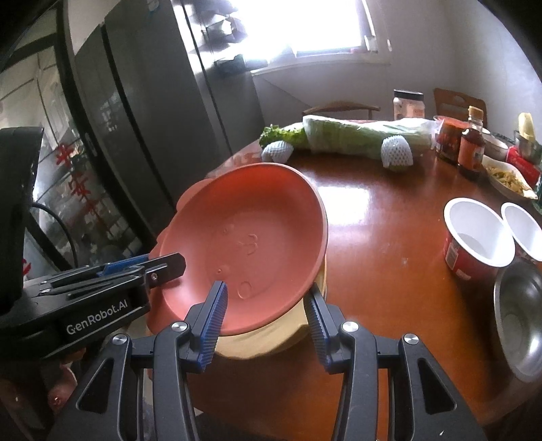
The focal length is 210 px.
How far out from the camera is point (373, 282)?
197 mm

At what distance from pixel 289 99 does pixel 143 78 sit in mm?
914

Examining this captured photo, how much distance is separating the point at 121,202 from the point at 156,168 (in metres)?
0.63

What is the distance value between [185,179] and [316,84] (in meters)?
1.01

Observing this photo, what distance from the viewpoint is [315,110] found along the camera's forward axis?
1.09 meters

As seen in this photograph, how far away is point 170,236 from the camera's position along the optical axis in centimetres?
17.0

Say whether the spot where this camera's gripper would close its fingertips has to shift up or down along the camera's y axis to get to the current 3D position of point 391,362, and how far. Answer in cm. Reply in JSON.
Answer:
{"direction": "down", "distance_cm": 1.8}

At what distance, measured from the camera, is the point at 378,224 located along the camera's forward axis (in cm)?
25.3

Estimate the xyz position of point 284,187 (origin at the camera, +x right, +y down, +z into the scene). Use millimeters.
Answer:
(14, -38, 173)

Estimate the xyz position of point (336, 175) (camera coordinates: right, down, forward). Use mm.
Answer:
(128, -106, 365)

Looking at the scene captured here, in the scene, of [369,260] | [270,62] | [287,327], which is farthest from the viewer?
[270,62]

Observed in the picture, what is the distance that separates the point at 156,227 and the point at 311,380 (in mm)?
1623

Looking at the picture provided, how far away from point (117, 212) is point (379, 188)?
1787 millimetres

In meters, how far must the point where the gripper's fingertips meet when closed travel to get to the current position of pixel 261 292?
0.01

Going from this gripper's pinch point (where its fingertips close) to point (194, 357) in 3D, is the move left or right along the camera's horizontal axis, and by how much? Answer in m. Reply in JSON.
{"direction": "left", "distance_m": 0.029}

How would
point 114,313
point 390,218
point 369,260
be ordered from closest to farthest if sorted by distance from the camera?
1. point 114,313
2. point 369,260
3. point 390,218

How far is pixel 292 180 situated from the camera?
167 millimetres

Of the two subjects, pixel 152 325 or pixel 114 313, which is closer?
pixel 114 313

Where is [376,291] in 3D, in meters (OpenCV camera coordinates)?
(0.111, 0.060, 0.188)

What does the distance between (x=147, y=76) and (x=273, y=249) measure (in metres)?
1.05

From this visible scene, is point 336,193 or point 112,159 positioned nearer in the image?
point 336,193

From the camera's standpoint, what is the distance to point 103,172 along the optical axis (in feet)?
3.87

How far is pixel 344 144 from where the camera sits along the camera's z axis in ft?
1.26

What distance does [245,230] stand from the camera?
0.18 m

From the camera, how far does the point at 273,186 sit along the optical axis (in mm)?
179

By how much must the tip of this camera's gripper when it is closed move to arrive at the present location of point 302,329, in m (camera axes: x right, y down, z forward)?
(0.026, 0.039, 0.021)

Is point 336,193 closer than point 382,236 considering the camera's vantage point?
No
